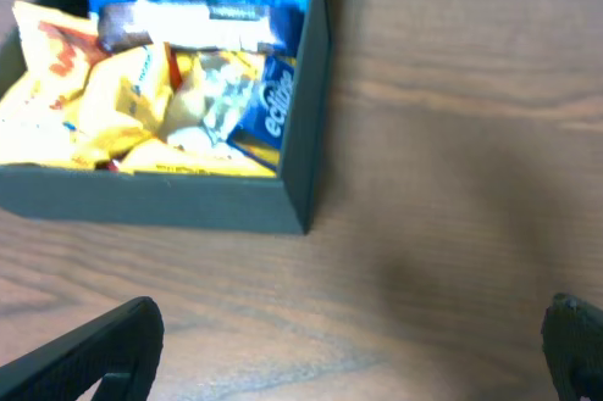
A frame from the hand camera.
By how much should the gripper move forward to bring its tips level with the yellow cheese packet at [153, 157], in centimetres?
Close to 15.0 cm.
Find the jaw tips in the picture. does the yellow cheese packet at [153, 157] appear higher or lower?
In the picture, the yellow cheese packet at [153, 157] appears higher than the jaw tips.
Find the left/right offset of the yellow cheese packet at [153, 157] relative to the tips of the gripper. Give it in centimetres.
11.9 cm left, more or less.
